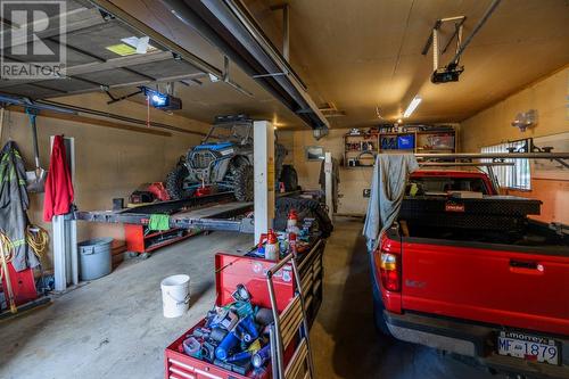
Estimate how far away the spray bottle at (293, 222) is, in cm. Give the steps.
Edges: (293, 209), (293, 233)
Physical span ≈ 26.9 cm
Span in the image = 233 - 209 = 24 px
Focal length ≈ 250 px
Distance = focal length · physical span / span in the image = 250 · 26.9 / 24 = 280.2 cm
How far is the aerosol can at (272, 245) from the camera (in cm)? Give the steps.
Edges: (271, 229), (271, 260)
Physical span ≈ 26.4 cm
Span in the image = 260 - 229 = 31 px
Distance = focal length · physical span / span in the image = 250 · 26.4 / 31 = 212.9 cm
